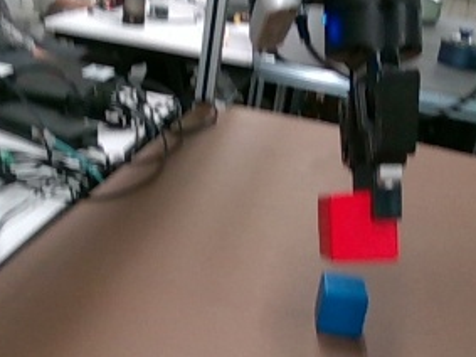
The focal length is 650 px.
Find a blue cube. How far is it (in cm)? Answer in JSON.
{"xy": [343, 305], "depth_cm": 70.1}
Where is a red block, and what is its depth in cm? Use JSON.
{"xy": [359, 226], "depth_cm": 49.3}
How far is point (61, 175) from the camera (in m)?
0.971
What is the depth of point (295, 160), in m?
1.256
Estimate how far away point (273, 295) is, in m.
0.778
